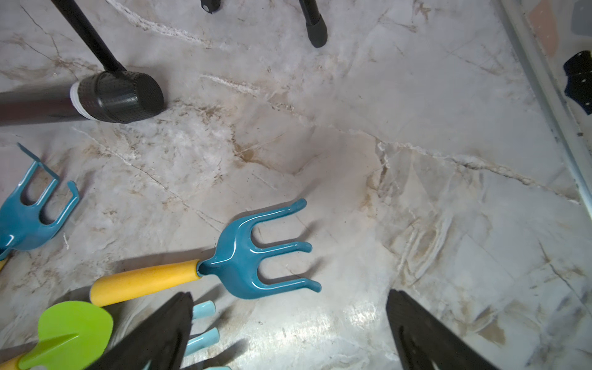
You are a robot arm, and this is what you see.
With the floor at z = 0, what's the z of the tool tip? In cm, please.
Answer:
approx. 10.4cm
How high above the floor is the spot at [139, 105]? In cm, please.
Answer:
approx. 3.5cm
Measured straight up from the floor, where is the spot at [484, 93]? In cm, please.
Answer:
approx. 0.0cm
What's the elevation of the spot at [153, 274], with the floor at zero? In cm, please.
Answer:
approx. 1.9cm
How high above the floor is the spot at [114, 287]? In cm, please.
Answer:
approx. 2.2cm
